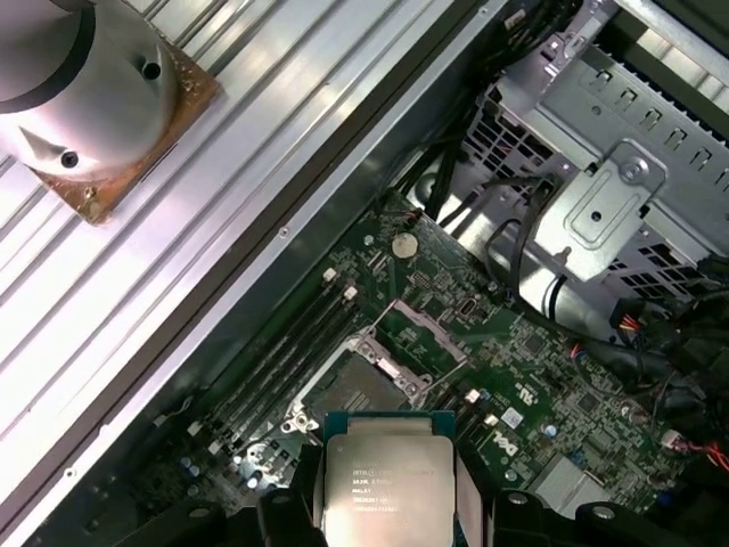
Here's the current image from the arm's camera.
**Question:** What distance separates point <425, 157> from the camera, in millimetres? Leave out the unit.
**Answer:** 369

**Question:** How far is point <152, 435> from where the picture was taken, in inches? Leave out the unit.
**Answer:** 12.0

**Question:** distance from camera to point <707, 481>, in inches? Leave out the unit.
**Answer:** 12.1

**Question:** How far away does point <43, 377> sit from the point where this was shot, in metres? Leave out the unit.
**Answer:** 0.365

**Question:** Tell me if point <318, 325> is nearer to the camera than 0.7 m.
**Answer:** Yes.

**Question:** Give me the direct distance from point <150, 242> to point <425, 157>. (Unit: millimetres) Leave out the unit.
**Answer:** 237

